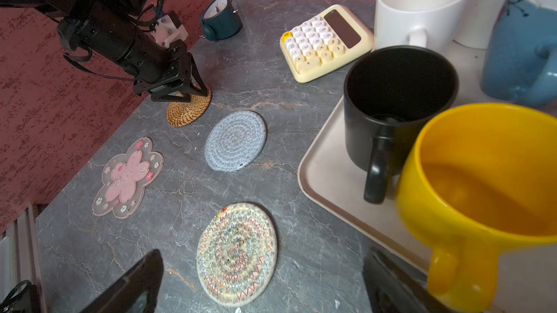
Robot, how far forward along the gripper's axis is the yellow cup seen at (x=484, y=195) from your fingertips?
Looks like 0.073 metres.
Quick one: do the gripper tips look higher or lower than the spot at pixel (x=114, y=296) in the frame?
The gripper tips are higher in the frame.
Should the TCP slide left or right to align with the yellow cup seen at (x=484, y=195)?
Right for the yellow cup seen at (x=484, y=195).
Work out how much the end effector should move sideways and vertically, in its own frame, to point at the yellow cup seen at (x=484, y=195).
Move 0.191 metres to the right and 0.026 metres down.
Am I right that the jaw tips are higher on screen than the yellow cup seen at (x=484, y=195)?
No.
